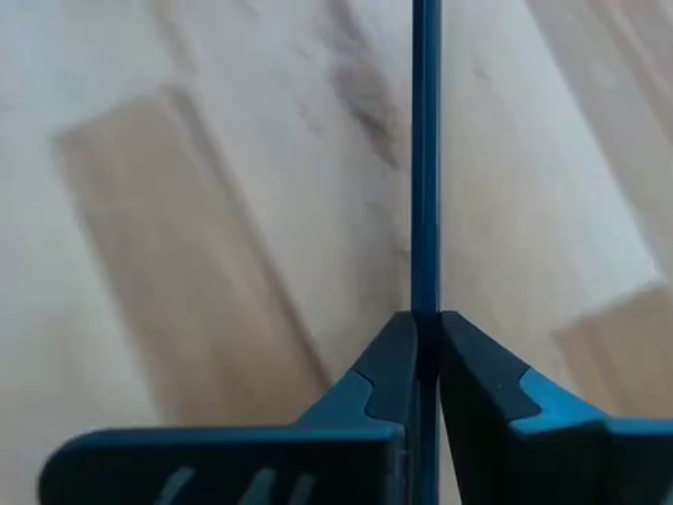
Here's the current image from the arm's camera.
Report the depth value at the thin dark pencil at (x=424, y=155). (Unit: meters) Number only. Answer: 0.111
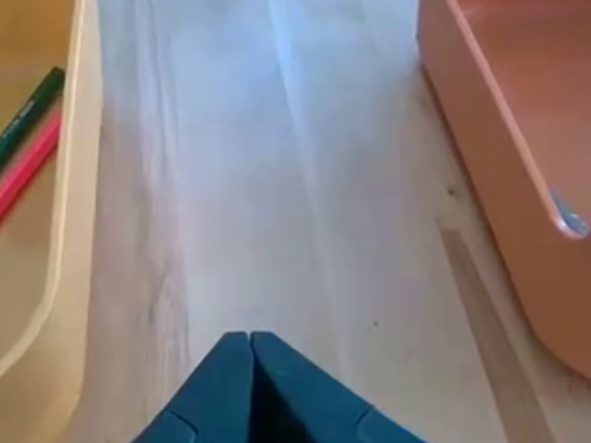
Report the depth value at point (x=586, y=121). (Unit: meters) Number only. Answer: 0.261
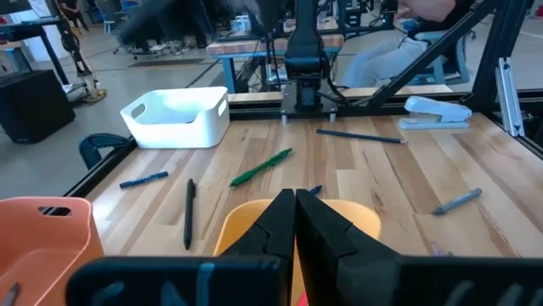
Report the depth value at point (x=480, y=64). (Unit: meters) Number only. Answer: 0.538
